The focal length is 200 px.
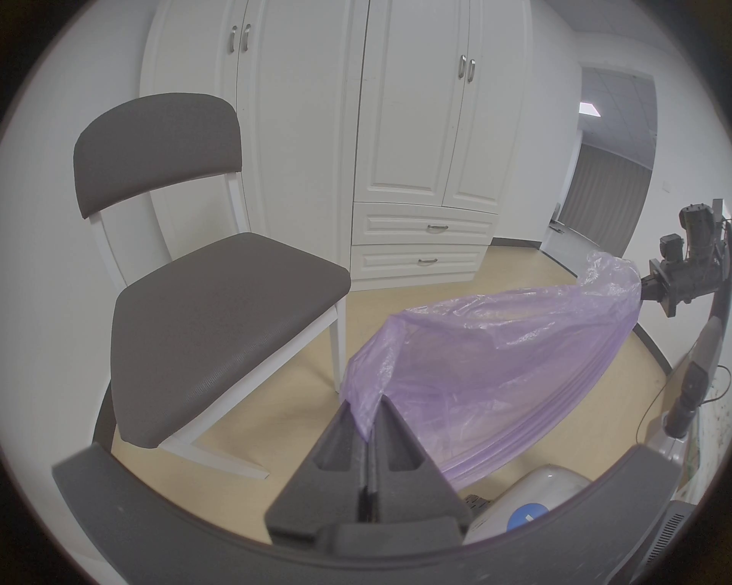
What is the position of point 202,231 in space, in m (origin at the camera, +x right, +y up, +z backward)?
(-0.631, 0.240, -0.610)

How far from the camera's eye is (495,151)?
2.200 ft

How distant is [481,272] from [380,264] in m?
0.84

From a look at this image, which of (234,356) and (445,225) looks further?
(445,225)

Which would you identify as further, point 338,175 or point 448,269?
point 448,269

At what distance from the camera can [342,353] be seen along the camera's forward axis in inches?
17.83

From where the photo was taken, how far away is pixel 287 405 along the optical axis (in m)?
0.53

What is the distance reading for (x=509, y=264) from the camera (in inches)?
56.85

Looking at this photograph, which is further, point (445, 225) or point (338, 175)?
point (445, 225)

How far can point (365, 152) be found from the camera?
60.4cm

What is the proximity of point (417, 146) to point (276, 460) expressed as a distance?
3.648 feet

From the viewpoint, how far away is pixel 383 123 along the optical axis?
21.65 inches

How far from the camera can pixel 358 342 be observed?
2.466 ft

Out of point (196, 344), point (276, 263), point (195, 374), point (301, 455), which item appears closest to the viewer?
point (195, 374)

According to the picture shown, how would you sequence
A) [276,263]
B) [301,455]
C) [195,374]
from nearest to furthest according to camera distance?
[195,374] < [276,263] < [301,455]

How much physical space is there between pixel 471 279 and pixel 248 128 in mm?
1344

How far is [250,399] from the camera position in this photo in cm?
52.4

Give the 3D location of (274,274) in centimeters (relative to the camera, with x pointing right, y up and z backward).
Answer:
(-15.1, 3.1, -30.9)

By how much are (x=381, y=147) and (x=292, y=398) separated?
896 millimetres

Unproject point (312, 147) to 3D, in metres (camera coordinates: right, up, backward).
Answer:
(-0.179, 0.488, -0.555)

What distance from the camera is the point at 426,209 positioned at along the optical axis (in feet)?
2.60

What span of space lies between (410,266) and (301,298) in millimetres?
784

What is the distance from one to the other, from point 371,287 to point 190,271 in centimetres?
80.1
